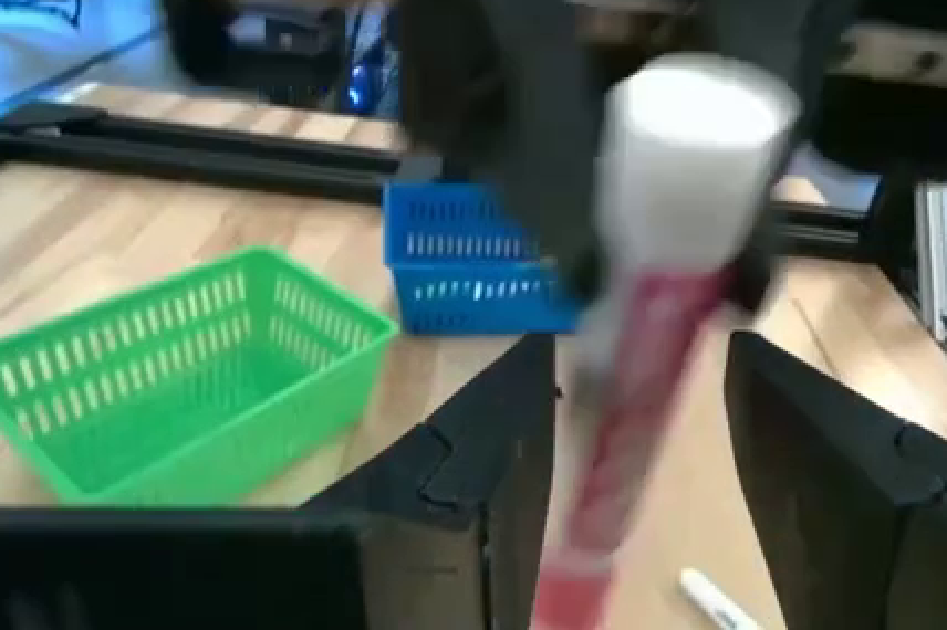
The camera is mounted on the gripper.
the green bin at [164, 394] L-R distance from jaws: 22cm to the left
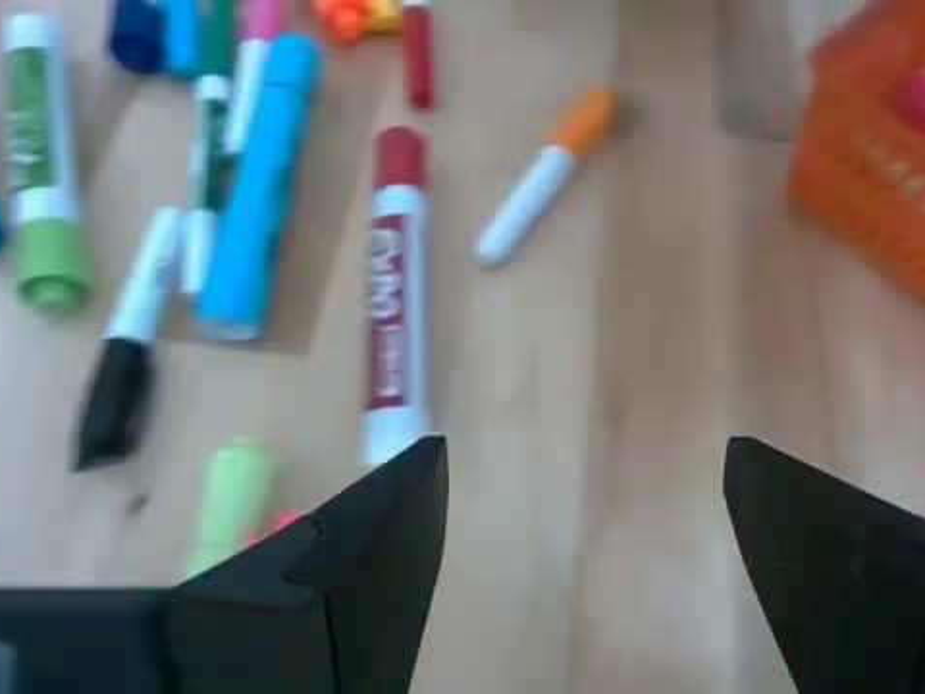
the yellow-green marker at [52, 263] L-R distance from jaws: 15cm to the left
